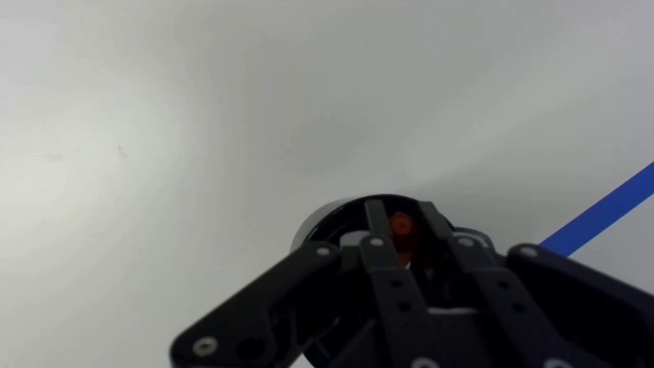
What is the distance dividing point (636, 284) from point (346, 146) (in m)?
0.28

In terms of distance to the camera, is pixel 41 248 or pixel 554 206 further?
pixel 554 206

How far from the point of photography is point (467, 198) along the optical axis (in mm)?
303

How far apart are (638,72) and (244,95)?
33.3cm

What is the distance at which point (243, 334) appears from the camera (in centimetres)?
8.6

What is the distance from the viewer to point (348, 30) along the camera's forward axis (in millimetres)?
287

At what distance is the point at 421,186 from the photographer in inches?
11.69

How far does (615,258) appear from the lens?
32.3 cm

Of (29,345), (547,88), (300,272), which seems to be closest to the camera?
(300,272)

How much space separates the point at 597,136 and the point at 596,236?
85 mm

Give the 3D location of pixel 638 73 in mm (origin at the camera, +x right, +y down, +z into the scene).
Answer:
(267, -96, 324)

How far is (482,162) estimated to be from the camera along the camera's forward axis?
304 millimetres

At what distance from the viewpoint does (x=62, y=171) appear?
0.853 feet

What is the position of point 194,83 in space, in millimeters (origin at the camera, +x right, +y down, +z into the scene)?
(-98, -74, 272)

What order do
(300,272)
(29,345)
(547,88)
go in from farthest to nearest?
1. (547,88)
2. (29,345)
3. (300,272)

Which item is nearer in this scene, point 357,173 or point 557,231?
point 357,173

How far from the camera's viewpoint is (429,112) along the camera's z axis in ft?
0.98

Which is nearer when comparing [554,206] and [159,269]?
[159,269]

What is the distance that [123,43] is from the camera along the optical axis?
26.4 centimetres

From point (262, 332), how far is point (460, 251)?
0.07m

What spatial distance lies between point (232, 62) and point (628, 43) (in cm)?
33.3

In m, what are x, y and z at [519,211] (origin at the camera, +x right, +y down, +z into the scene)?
(0.157, 0.021, 0.309)

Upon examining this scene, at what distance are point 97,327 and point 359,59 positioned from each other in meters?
0.27
